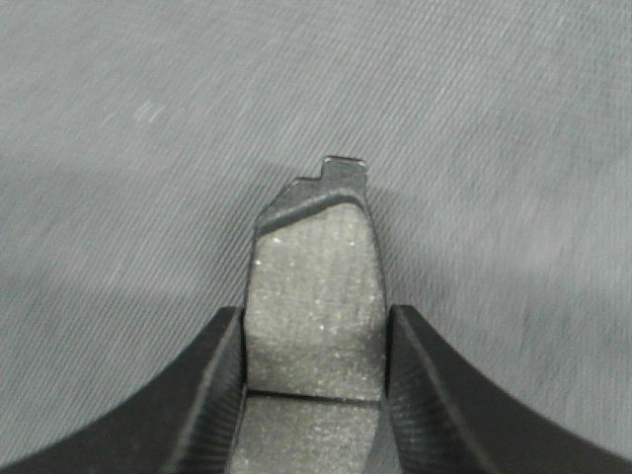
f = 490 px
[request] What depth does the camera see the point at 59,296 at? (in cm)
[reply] About 15.2 centimeters.
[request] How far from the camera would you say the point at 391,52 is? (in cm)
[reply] About 14.0 centimeters.
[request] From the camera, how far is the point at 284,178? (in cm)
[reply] About 14.4 centimeters.
